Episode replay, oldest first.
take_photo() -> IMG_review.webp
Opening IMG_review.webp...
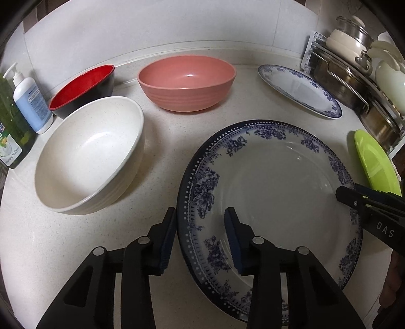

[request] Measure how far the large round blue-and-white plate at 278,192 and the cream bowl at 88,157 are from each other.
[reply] My estimate is 21.3cm.
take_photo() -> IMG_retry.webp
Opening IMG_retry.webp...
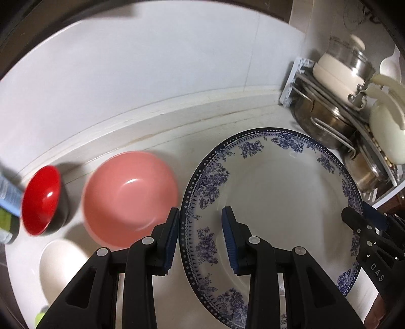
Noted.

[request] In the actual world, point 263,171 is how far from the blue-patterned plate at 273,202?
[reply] Close to 3.2cm.
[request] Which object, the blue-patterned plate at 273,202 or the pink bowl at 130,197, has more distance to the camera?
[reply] The pink bowl is further away.
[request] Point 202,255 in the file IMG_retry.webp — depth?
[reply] Depth: 10.1cm.
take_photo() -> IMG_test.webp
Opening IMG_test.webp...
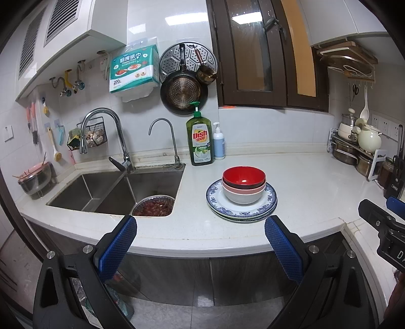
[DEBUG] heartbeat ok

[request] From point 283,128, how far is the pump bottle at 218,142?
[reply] About 37.1cm apart.
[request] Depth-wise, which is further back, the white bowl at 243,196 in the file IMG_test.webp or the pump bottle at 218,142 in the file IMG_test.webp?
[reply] The pump bottle, by depth.
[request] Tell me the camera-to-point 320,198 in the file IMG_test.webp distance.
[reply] Close to 40.6cm.
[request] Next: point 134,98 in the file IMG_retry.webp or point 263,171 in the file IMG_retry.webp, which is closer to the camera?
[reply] Point 263,171 in the file IMG_retry.webp is nearer.
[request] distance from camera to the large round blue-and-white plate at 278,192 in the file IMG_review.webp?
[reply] I'd say 13.6cm.
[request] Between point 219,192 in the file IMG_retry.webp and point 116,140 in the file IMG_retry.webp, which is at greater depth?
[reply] Probably point 116,140 in the file IMG_retry.webp.
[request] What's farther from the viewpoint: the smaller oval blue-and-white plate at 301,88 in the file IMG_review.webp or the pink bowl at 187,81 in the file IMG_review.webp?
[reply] It's the smaller oval blue-and-white plate.
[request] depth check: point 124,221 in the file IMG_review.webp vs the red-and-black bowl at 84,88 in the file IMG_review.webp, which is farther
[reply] The red-and-black bowl at 84,88 in the file IMG_review.webp is the farther one.
